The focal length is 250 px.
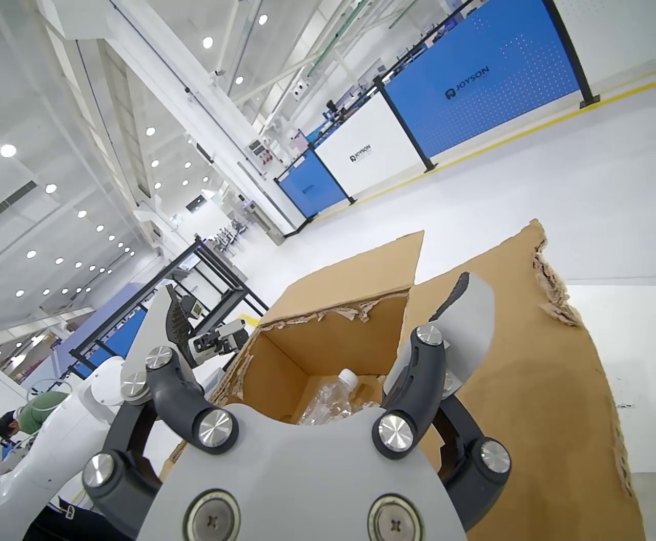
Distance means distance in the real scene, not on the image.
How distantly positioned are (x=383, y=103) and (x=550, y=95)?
1.559m

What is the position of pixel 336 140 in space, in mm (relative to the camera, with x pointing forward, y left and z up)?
(3502, -332, 1804)

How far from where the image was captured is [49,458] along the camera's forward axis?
35.8cm

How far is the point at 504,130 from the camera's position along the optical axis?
2155 mm

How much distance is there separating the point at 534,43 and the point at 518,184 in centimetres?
119.0

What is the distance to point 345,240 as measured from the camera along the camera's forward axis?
302.1 cm

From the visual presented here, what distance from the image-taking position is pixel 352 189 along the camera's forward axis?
3.977 metres

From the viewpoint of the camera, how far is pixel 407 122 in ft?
8.883

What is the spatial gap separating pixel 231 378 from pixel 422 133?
3.141 meters

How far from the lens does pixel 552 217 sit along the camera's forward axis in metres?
1.174

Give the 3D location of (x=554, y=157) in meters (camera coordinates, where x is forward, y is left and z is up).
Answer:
(1.474, -1.592, 0.719)

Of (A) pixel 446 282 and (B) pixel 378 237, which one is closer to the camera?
(A) pixel 446 282

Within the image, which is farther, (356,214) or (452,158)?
(356,214)

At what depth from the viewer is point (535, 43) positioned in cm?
160.3

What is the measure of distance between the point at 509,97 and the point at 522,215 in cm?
143.1

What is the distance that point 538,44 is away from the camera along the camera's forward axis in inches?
62.71

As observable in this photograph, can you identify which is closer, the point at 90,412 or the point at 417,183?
the point at 90,412

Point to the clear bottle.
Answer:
[338,396]
